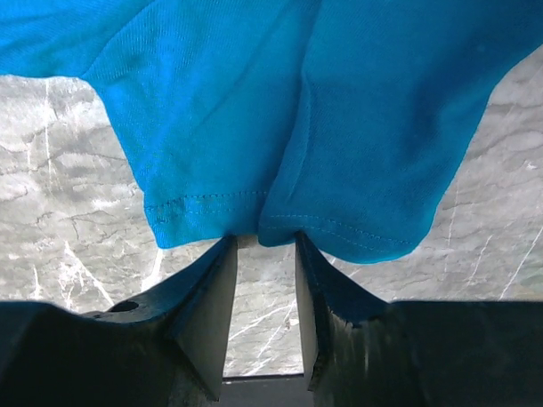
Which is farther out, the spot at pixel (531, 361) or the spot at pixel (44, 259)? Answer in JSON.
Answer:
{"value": "spot at pixel (44, 259)"}
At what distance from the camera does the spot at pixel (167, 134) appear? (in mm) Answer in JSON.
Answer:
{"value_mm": 112}
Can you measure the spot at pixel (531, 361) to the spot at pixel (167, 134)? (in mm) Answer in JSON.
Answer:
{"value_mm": 105}
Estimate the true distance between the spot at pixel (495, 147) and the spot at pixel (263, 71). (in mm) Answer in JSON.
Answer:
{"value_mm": 86}
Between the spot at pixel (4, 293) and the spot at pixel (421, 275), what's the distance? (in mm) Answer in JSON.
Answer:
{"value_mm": 204}
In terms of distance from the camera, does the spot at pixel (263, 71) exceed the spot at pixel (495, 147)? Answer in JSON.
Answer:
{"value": false}
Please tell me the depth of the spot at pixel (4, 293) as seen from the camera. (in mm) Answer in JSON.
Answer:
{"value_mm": 171}
